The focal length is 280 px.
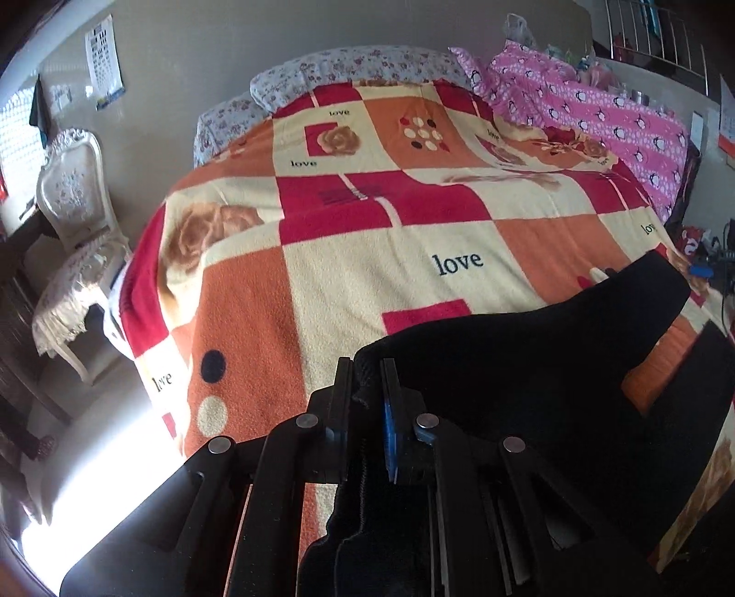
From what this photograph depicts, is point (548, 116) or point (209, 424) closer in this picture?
point (209, 424)

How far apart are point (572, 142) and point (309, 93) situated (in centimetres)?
102.3

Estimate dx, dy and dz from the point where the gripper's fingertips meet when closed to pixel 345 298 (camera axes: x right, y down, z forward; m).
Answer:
(-0.018, -0.036, 0.144)

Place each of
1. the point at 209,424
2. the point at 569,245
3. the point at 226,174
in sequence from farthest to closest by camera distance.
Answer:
the point at 226,174, the point at 569,245, the point at 209,424

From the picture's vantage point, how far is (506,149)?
75.2cm

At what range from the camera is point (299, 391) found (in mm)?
220

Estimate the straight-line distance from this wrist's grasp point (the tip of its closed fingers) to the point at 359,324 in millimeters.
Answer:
131

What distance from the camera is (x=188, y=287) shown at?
1.188 ft

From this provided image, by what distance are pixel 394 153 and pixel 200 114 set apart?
939mm

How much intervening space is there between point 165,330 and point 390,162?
0.554m

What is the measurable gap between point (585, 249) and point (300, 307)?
39.3 cm

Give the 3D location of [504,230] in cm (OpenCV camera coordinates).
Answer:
(17.7, -8.8, 31.8)

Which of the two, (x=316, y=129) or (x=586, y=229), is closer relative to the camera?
(x=586, y=229)

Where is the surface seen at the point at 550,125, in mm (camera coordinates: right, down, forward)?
(811, -761, 855)

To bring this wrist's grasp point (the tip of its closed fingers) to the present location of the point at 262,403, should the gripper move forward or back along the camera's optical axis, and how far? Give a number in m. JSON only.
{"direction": "forward", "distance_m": 0.082}

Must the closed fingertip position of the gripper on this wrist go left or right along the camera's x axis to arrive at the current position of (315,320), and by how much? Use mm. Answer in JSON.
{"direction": "left", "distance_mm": 45}

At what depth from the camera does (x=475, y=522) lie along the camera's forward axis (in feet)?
0.132

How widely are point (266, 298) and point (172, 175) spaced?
119.8cm

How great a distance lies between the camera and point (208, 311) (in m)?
0.264

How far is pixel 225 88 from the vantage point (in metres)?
0.835

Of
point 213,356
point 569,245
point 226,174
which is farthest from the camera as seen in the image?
point 226,174

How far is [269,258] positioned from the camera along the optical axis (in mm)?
293

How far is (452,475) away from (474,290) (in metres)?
0.247

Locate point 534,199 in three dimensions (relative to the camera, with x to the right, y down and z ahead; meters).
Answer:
(0.253, -0.151, 0.347)

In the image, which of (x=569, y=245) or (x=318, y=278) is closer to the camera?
(x=318, y=278)

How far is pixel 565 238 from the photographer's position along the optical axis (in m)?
0.323

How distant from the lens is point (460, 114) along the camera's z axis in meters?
0.723
